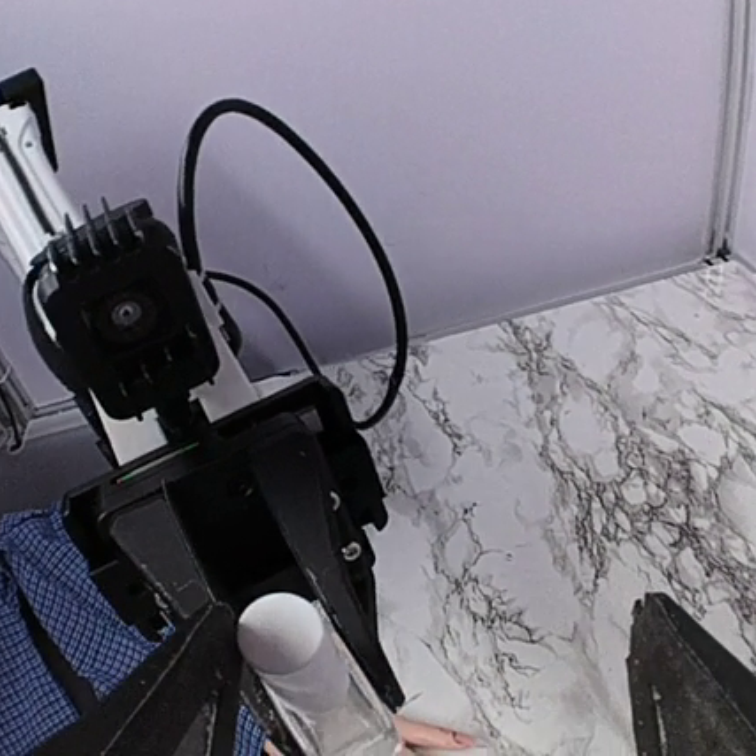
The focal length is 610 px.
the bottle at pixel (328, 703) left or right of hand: left
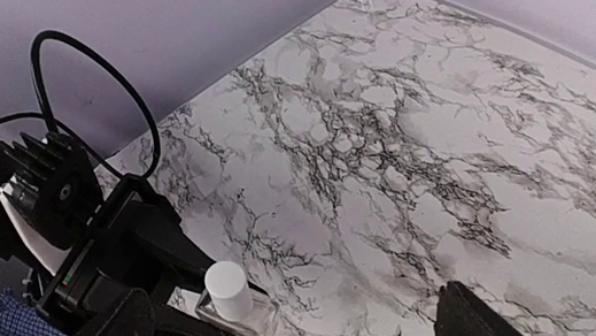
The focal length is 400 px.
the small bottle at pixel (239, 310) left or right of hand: left
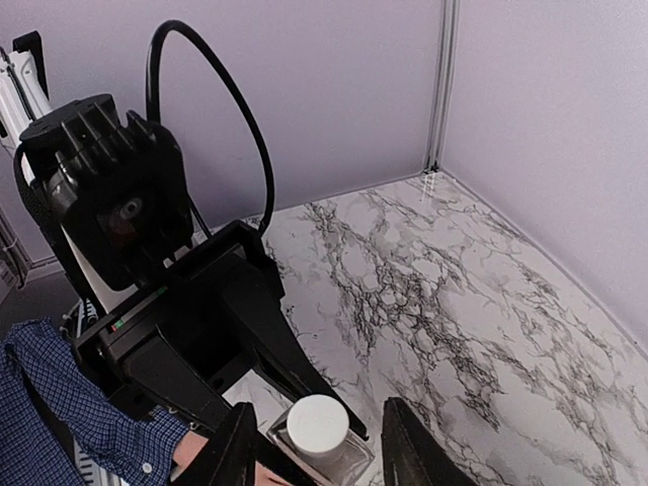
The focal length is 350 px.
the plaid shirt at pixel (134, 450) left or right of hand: left
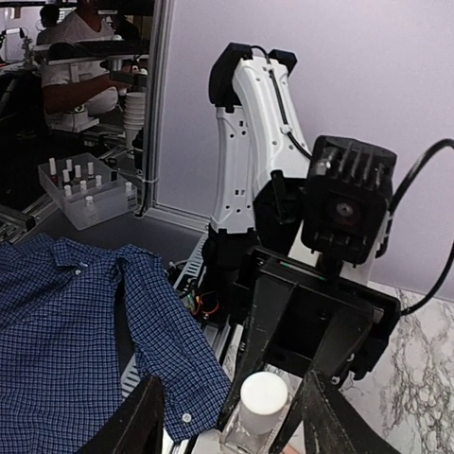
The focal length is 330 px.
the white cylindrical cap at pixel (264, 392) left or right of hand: right
